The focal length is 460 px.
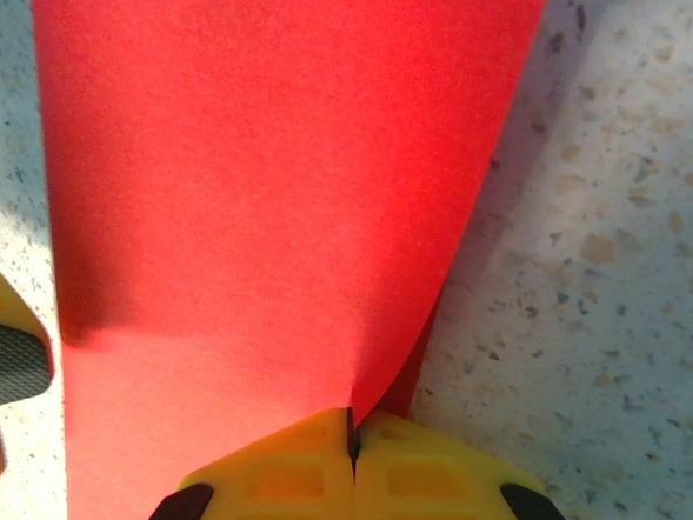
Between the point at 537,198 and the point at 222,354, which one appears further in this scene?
the point at 222,354

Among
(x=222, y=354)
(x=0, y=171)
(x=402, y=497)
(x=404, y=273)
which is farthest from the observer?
(x=0, y=171)

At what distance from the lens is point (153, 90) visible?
0.090 m

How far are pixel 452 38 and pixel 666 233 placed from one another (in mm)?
41

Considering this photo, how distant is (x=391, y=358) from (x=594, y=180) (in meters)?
0.045

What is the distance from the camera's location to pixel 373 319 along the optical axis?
0.280 feet

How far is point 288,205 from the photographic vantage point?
0.086m

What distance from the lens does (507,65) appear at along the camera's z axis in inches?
2.62

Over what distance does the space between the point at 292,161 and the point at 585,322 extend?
0.182ft

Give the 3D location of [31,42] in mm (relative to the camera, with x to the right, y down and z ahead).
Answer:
(-88, -60, 127)

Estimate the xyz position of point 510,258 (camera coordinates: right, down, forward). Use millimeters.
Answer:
(26, 0, 73)

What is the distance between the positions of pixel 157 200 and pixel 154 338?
34mm

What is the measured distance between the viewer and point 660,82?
5.9 centimetres

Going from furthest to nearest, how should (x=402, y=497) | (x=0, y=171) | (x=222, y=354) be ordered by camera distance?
(x=0, y=171) > (x=222, y=354) > (x=402, y=497)

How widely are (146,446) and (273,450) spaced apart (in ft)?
0.236

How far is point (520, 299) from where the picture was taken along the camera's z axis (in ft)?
0.242

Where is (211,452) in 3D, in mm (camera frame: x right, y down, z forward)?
(-34, 48, 115)

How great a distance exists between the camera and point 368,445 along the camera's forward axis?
0.073m

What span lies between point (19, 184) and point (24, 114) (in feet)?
0.077

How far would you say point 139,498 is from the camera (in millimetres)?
135

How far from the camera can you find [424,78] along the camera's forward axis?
7.1cm

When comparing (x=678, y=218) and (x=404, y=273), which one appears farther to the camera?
(x=404, y=273)

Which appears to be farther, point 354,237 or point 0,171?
point 0,171
